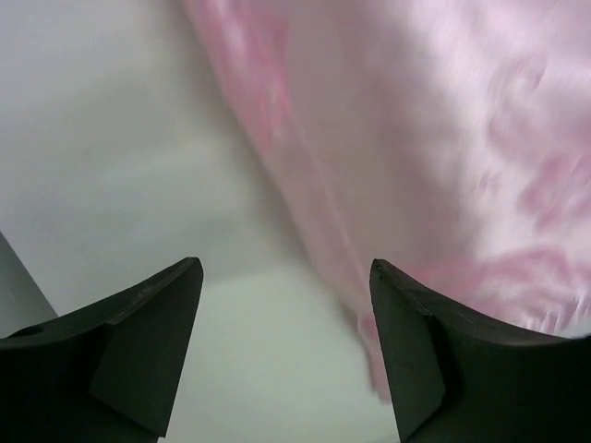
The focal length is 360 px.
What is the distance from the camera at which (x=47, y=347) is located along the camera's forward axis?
0.197 feet

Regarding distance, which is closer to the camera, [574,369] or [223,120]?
[574,369]

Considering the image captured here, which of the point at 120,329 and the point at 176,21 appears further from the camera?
the point at 176,21

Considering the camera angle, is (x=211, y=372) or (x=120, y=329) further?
(x=211, y=372)

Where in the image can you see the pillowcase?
(443, 138)

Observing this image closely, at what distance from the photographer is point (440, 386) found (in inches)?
2.98

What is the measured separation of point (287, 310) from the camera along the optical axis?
29.4 centimetres

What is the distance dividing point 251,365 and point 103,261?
5.88 inches

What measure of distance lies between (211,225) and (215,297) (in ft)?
0.202

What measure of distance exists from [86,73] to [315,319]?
24.0cm

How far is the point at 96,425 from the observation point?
75mm

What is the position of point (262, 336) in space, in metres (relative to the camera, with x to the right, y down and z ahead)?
(-0.030, 0.093, 0.304)

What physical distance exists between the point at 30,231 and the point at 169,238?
10.4 centimetres

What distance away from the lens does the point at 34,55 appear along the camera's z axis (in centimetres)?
22.6

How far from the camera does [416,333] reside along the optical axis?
0.091 m

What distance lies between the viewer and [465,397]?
0.065m

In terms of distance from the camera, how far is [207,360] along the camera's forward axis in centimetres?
31.3

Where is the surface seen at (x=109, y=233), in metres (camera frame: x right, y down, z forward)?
(-0.143, 0.006, 0.271)
